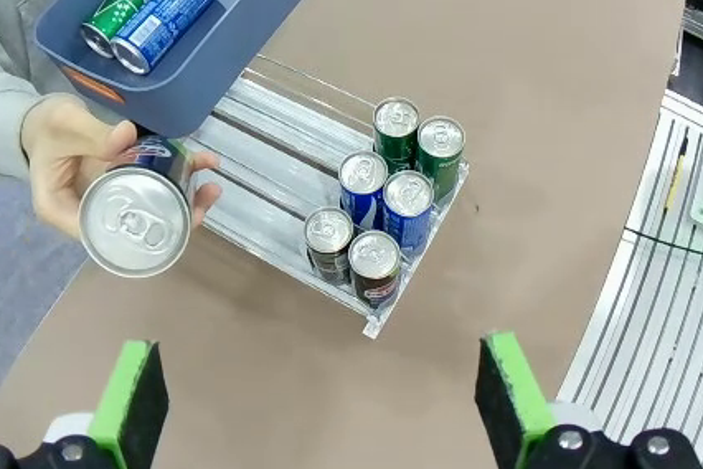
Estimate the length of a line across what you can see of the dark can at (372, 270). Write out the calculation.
Physical span ≈ 4.8 cm
Opposite edges: (352, 270), (400, 270)
Span in the image = 400 - 352 = 48 px
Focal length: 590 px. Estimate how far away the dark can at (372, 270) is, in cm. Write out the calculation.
Depth = focal length × physical span / span in the image = 590 × 4.8 / 48 = 59.0 cm
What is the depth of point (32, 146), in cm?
41.0
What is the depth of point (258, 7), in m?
0.576
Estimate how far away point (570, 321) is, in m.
0.656
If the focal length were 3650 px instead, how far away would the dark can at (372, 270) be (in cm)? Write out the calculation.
Depth = focal length × physical span / span in the image = 3650 × 4.8 / 48 = 365.0 cm
